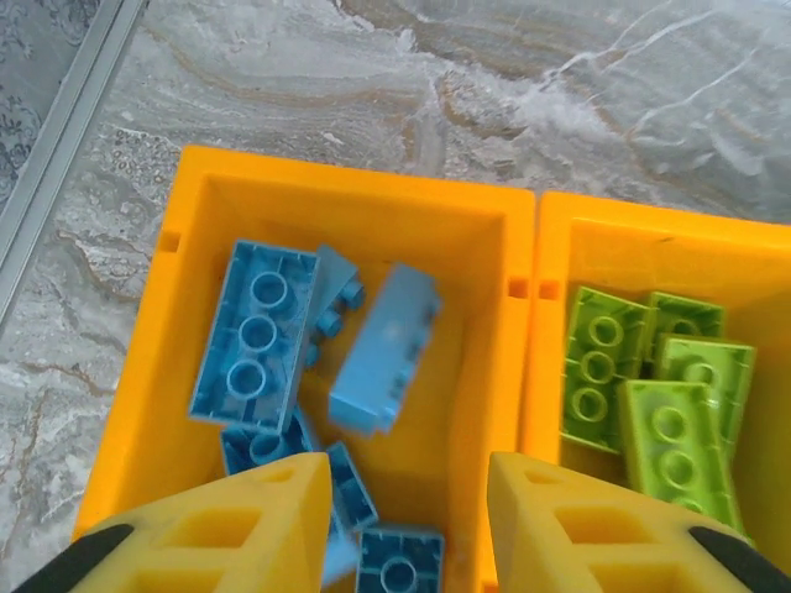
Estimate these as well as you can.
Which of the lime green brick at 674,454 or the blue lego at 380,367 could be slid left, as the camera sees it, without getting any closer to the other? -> the blue lego
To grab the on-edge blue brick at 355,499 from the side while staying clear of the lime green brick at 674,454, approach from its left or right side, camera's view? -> left
